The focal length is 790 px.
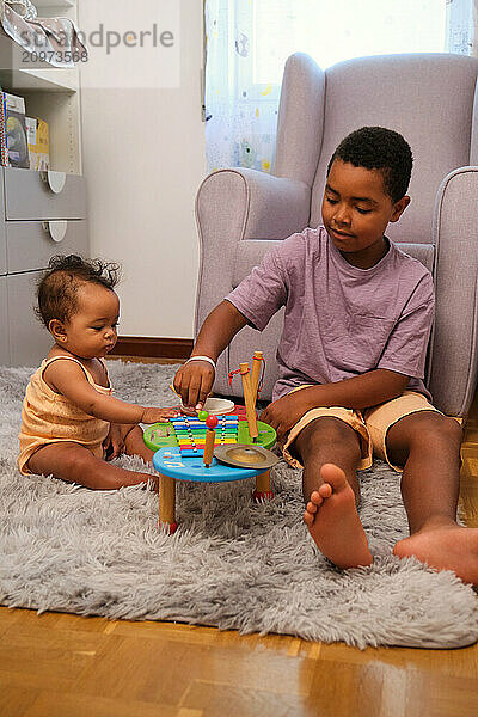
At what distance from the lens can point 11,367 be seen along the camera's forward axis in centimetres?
216

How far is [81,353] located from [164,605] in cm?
55

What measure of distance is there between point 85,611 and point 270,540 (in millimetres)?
267

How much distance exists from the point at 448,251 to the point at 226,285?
469 millimetres

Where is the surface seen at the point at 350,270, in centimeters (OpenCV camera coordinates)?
(19, -15, 136)

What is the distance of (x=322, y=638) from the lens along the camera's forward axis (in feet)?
2.66

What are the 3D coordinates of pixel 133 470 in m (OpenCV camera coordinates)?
(-0.18, 0.19, 1.32)

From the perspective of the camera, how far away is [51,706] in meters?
0.71

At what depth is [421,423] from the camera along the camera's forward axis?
1.18 meters

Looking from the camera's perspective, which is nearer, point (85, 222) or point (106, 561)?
point (106, 561)

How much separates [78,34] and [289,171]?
84 cm

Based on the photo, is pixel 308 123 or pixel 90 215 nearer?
pixel 308 123

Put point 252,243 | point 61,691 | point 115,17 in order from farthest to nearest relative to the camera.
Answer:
1. point 115,17
2. point 252,243
3. point 61,691

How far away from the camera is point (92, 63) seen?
2594mm

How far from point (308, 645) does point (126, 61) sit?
7.25ft

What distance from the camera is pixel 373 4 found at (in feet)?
7.69

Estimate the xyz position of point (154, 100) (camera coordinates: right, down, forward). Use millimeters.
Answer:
(-274, -837, 2578)

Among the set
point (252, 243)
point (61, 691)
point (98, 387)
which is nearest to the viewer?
point (61, 691)

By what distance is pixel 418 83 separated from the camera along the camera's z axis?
214 cm

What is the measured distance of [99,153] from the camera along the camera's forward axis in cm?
265

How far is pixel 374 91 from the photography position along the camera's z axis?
218 centimetres

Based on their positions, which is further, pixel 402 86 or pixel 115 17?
pixel 115 17

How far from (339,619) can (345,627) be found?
0.02 meters
